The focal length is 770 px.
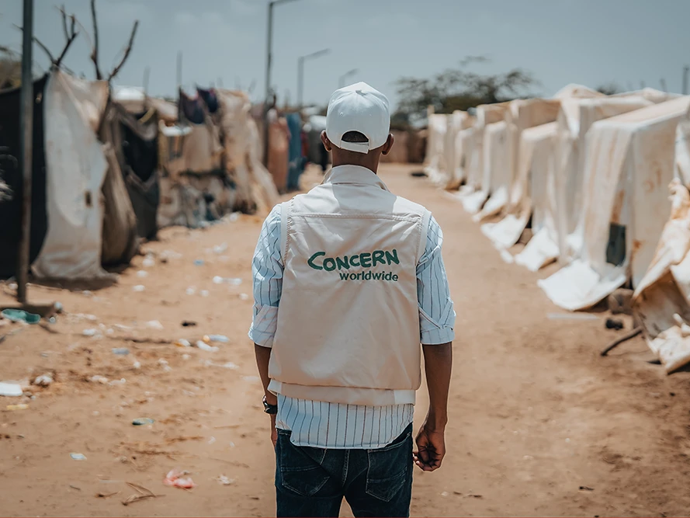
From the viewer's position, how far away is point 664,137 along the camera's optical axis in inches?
274

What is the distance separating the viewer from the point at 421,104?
5244 centimetres

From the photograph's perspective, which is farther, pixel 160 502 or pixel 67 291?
pixel 67 291

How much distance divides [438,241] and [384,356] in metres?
0.32

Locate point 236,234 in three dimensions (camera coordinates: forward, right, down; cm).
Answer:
(1316, -186, -43)

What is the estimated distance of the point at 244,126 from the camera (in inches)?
605

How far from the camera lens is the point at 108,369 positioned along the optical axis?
17.6 feet

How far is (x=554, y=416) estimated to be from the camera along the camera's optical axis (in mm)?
5020

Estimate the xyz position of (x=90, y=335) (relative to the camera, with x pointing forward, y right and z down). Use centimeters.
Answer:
(610, -202, 61)

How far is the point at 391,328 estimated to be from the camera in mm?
1879

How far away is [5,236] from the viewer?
7.75 m

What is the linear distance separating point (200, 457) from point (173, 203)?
32.2ft

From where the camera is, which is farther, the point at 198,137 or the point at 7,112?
the point at 198,137

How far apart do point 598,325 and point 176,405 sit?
163 inches

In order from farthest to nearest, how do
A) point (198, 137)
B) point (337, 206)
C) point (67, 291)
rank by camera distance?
point (198, 137) > point (67, 291) > point (337, 206)

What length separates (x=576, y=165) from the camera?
9.68 m

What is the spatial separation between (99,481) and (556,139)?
8407 millimetres

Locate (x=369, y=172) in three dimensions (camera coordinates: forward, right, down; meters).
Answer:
(1.95, 0.06, -0.22)

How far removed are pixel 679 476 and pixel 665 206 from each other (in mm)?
3609

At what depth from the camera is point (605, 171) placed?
788cm

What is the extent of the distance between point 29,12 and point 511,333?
5039mm

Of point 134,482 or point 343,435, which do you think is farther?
point 134,482

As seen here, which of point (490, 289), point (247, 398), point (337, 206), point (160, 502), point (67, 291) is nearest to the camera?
point (337, 206)
